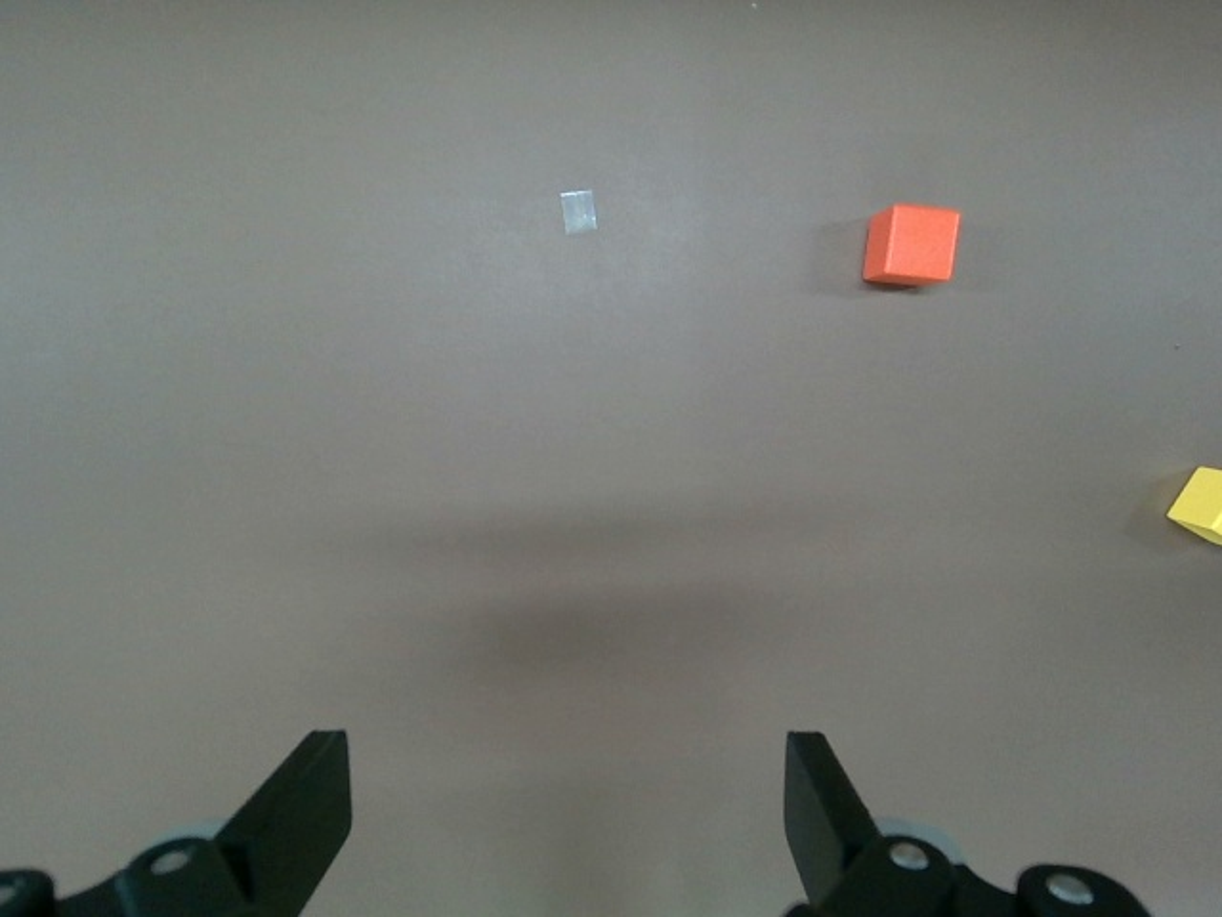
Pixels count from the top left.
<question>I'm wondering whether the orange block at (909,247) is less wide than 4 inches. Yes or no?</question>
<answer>yes</answer>
